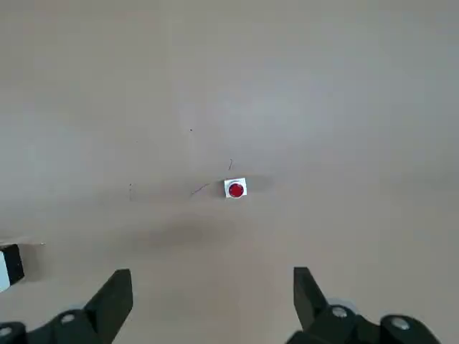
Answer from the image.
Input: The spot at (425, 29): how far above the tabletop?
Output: 0.0 centimeters
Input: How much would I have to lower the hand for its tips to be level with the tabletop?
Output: 37.8 centimeters
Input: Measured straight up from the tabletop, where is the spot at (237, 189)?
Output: 7.4 centimeters
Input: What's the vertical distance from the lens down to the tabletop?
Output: 52.8 centimeters
